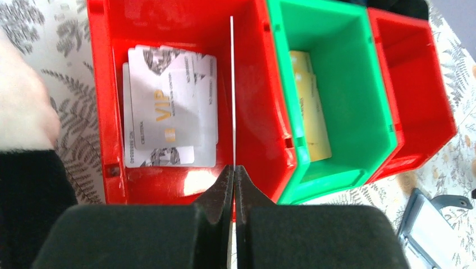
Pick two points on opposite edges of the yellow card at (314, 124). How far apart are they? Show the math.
True span: about 10.4 cm
Endpoints: (303, 71), (321, 159)
Span in the image = sqrt((321 - 303)^2 + (159 - 71)^2) = 90 px
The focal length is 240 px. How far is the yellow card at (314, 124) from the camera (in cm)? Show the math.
Depth = focal length * true span / span in the image = 240 * 10.4 / 90 = 27.7 cm
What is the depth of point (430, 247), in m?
0.328
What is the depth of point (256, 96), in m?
0.192
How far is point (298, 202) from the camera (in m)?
0.229
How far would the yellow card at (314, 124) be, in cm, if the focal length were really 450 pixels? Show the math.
Depth = focal length * true span / span in the image = 450 * 10.4 / 90 = 52.0 cm
